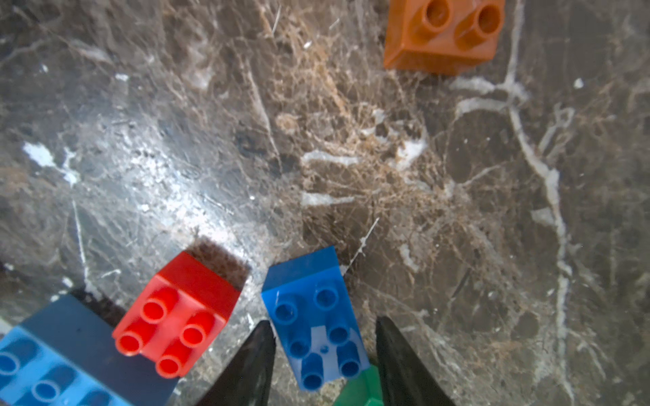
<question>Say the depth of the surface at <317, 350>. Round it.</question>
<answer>around 9 cm</answer>
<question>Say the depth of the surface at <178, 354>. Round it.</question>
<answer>around 9 cm</answer>
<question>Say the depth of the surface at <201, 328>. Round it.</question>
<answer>around 8 cm</answer>
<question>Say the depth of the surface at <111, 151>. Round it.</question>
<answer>around 9 cm</answer>
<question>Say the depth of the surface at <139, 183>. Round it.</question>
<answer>around 9 cm</answer>
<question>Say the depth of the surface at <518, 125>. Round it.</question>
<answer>around 10 cm</answer>
